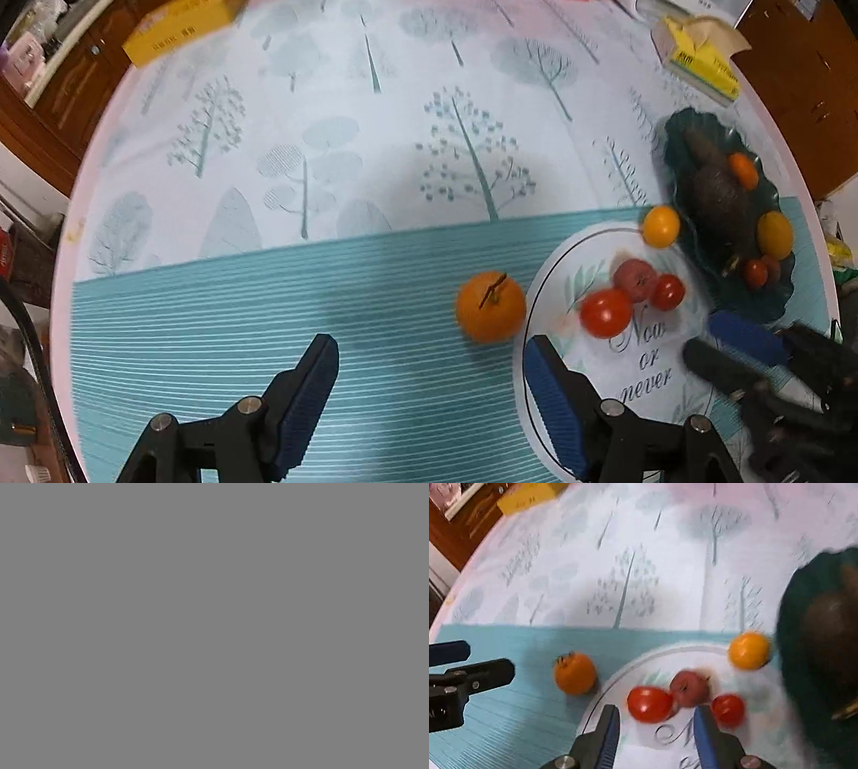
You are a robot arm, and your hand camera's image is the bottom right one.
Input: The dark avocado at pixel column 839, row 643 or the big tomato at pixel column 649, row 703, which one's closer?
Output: dark avocado
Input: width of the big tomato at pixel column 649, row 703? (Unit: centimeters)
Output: 3.7
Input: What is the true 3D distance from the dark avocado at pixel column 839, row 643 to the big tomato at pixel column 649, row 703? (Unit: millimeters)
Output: 147
